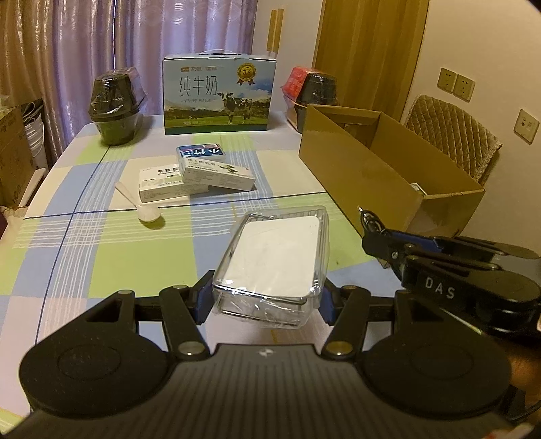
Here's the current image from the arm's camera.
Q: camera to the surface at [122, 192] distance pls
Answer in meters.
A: 0.402 m.
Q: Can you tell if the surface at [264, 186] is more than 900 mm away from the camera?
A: no
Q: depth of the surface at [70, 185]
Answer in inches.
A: 15.5 in, roughly.
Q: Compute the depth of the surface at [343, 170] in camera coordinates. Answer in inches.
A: 16.1 in or so.
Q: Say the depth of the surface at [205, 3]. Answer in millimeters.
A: Roughly 1020 mm from the viewpoint.
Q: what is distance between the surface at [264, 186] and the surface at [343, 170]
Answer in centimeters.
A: They're about 14.6 cm apart.
